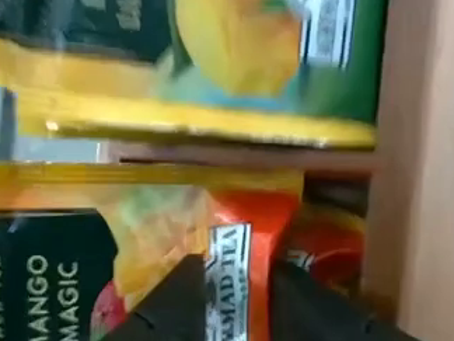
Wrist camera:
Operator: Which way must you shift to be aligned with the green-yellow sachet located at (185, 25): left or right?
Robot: Left
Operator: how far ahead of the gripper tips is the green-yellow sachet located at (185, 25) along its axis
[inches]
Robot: 1.0 inches
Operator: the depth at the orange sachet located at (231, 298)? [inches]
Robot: 4.0 inches
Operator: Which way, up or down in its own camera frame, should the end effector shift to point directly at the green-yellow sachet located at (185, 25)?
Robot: Up
